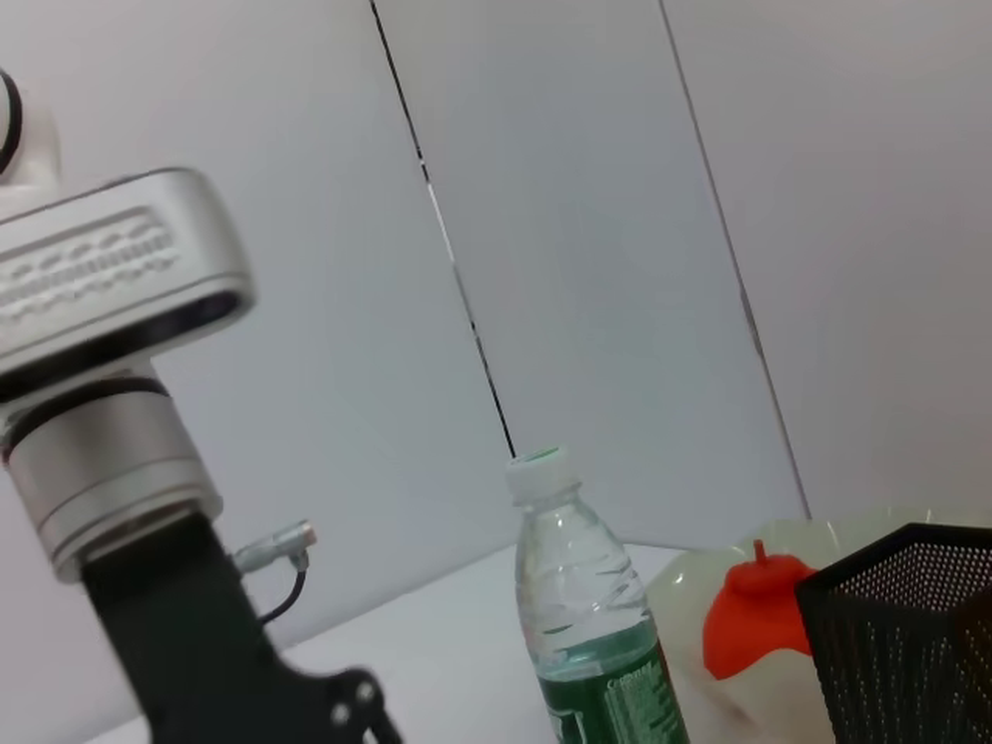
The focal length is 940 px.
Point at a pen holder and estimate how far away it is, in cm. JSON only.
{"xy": [916, 636], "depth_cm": 31.8}
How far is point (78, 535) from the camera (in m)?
0.31
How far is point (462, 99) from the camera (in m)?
0.91
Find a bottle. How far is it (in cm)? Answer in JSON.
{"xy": [599, 653], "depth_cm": 41.1}
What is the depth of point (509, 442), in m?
1.02
